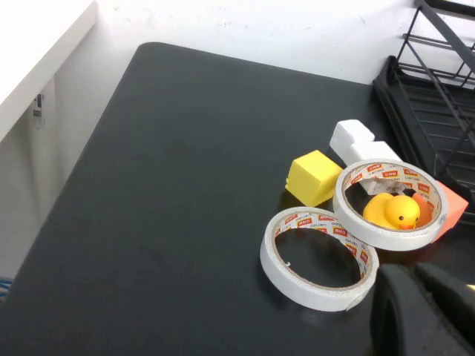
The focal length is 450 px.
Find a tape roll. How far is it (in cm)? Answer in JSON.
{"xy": [317, 297], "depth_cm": 32.8}
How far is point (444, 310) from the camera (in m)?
0.090
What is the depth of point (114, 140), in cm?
44.8
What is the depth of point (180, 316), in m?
0.309
